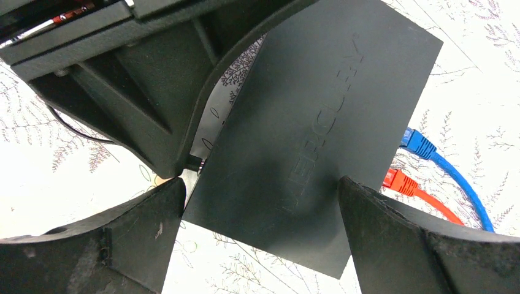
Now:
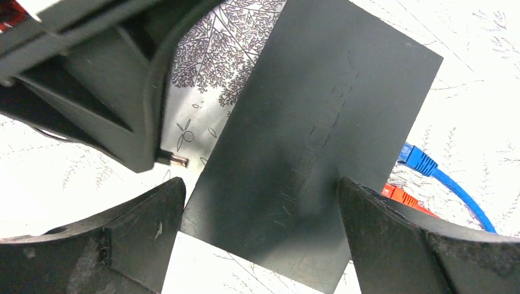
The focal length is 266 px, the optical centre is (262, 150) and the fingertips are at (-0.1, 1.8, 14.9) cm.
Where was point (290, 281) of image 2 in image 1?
[292, 264]
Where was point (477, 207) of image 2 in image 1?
[469, 189]
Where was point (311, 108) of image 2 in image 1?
[317, 92]
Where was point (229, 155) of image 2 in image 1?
[232, 147]
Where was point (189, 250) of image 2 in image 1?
[191, 236]
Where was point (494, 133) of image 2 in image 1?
[486, 118]
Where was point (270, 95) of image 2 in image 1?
[276, 79]
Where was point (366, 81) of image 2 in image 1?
[370, 65]
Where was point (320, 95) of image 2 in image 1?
[325, 78]
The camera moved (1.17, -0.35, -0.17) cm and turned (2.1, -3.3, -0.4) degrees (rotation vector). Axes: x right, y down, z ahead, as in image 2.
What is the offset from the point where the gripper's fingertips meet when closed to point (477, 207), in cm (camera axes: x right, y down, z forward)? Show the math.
In image 1: (469, 189)
Lens distortion: small
Without the rotation = (469, 189) rotated by (-2.1, 3.3, 0.4) degrees = (496, 203)
Parallax in x = 496 - 477 = 19 px
Pixels from centre = 496 - 262 = 234 px
Depth = (focal length * move right - pixels from centre * move ahead) / parallax = (266 * 1.17 - 234 * (-0.17)) / 19 = (311.22 - (-39.78)) / 19 = 351 / 19 = 18.5 cm
Right of the camera ~ 15.2 cm
Down from the camera ~ 4.1 cm
From the fingertips = (right, down, depth) - fingertips = (15.2, 4.1, 18.5) - (-0.1, 1.8, 14.9) = (15.3, 2.3, 3.6) cm
If I closed now, would that point be between the fingertips? no
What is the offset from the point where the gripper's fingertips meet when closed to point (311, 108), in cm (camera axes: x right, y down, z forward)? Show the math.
In image 1: (317, 92)
Lens distortion: small
Without the rotation = (317, 92) rotated by (-2.1, 3.3, 0.4) degrees = (333, 102)
Parallax in x = 333 - 311 = 22 px
Pixels from centre = 333 - 262 = 71 px
Depth = (focal length * move right - pixels from centre * move ahead) / parallax = (266 * 1.17 - 71 * (-0.17)) / 22 = (311.22 - (-12.07)) / 22 = 323.29 / 22 = 14.7 cm
Right of the camera = (x - centre x) * depth / focal length = (311 - 262) * 14.7 / 266 = 2.7 cm
Down from the camera = (y - centre y) * depth / focal length = (108 - 150) * 14.7 / 266 = -2.3 cm
From the fingertips = (right, down, depth) - fingertips = (2.7, -2.3, 14.7) - (-0.1, 1.8, 14.9) = (2.8, -4.1, -0.2) cm
If I closed now, would that point be between the fingertips? no
